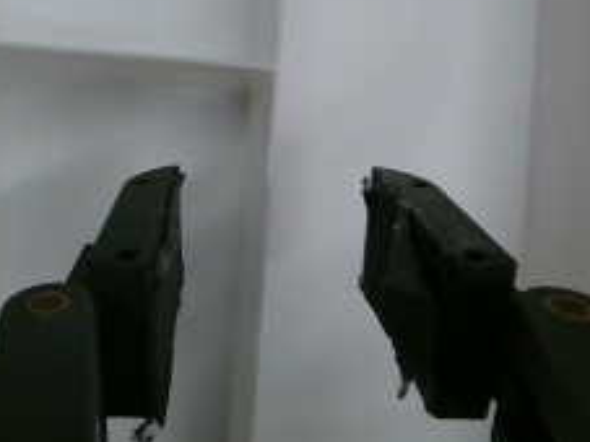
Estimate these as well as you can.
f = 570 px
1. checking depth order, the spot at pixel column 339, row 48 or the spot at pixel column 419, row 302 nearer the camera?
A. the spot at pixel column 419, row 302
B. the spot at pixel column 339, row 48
A
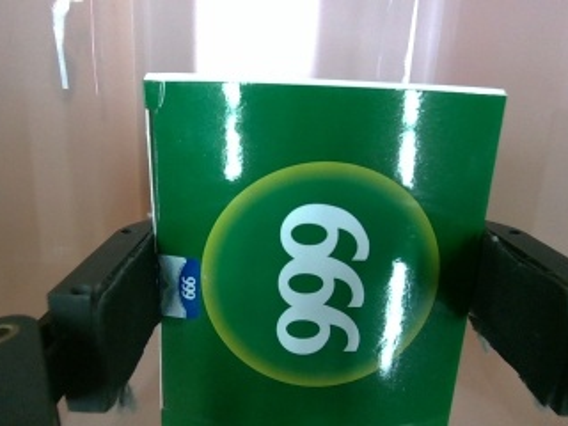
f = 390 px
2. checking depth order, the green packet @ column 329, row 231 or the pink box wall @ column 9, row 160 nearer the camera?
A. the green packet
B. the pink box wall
A
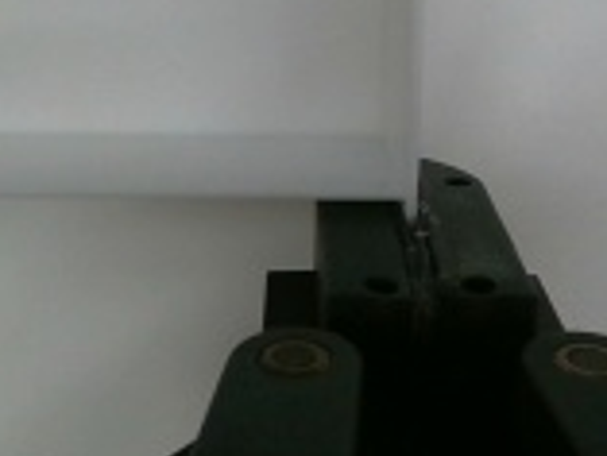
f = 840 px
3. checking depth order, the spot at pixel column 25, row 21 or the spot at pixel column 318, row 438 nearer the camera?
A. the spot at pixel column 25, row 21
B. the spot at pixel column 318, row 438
B
